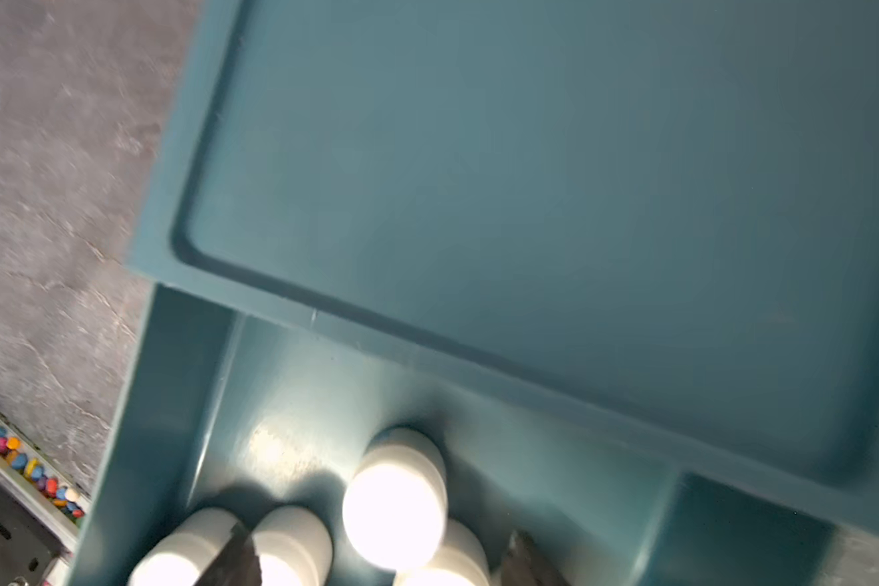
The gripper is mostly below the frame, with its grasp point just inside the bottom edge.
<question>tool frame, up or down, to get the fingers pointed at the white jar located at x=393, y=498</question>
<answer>down</answer>
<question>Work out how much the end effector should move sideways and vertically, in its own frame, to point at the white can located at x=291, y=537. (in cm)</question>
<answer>left: 3.1 cm, down: 5.2 cm</answer>
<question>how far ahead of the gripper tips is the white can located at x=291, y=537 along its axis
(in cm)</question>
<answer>4.7 cm</answer>
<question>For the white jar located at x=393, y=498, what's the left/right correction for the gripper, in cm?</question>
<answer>right: 0.5 cm</answer>
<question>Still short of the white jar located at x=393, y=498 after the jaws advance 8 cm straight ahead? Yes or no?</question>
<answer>no</answer>
